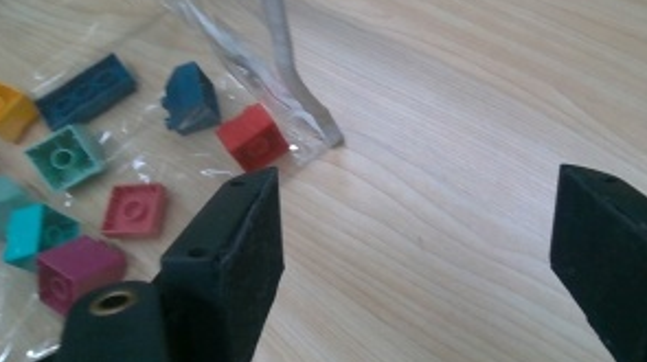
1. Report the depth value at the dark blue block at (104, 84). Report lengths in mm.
331
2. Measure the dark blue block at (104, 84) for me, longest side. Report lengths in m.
0.06
